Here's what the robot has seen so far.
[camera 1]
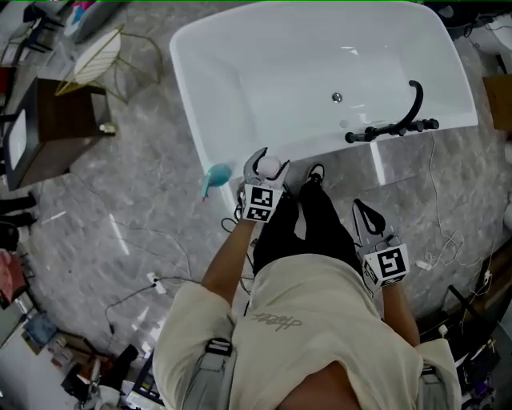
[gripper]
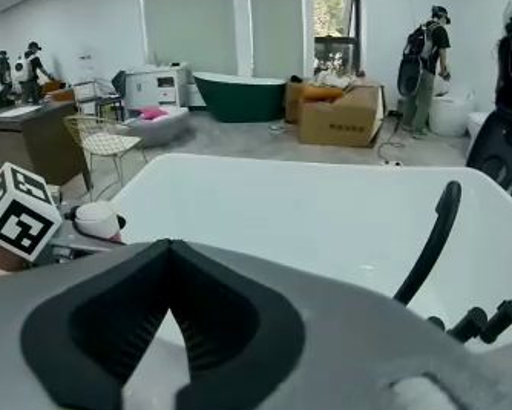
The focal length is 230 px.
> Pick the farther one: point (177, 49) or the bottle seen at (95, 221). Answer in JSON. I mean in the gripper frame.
{"estimate": "point (177, 49)"}
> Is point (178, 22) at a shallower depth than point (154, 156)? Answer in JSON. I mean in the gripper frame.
{"estimate": false}
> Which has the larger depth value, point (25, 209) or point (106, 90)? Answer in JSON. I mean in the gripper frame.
{"estimate": "point (106, 90)"}
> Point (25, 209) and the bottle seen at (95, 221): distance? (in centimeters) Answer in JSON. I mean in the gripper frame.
{"estimate_cm": 10}
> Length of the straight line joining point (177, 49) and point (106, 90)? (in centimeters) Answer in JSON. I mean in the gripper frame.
{"estimate_cm": 135}
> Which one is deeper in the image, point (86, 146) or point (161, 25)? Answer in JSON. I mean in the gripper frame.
{"estimate": "point (161, 25)"}
